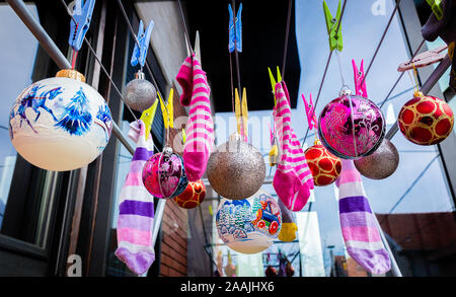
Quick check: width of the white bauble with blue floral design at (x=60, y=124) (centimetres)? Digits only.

9.7

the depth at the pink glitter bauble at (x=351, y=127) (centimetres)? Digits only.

48.0

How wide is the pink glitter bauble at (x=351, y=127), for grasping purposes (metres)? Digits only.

0.076

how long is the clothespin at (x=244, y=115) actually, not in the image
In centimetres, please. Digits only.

7.8

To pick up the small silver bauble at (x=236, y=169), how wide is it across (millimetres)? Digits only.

75

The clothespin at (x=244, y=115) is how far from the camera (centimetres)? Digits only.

61.2

